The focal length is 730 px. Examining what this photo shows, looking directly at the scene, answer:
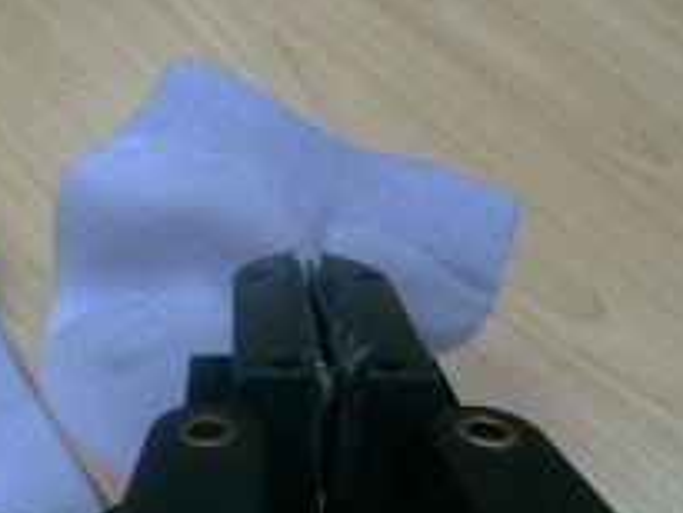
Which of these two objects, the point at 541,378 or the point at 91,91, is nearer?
the point at 541,378

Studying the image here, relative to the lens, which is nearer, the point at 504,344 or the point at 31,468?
the point at 31,468

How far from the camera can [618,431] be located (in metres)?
0.207

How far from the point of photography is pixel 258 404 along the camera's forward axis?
74mm

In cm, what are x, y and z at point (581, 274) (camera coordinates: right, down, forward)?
(7.0, 0.6, 23.0)

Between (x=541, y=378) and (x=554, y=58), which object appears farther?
(x=554, y=58)

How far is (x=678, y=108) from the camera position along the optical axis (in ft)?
0.884

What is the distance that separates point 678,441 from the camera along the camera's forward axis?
20.9 cm

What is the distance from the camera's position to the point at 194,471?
0.063 meters

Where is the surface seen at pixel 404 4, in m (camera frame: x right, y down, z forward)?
(0.022, -0.092, 0.274)

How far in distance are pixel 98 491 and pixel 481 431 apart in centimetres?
13.1

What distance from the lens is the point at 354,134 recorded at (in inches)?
9.50

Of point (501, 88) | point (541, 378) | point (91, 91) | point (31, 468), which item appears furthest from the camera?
point (501, 88)

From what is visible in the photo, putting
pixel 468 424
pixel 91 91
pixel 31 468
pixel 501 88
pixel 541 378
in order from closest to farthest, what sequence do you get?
pixel 468 424
pixel 31 468
pixel 541 378
pixel 91 91
pixel 501 88

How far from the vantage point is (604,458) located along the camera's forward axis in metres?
0.202

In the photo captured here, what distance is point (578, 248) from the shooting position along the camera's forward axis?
9.21 inches

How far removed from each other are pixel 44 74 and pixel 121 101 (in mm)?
29

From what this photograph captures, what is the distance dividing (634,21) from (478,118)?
81 millimetres

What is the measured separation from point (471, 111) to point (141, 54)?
0.113 metres

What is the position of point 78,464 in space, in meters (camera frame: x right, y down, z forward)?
(-0.067, 0.053, 0.175)

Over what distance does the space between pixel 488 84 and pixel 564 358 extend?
3.93 inches

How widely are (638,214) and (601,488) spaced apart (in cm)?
9.0

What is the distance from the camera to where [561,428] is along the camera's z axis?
0.204 m
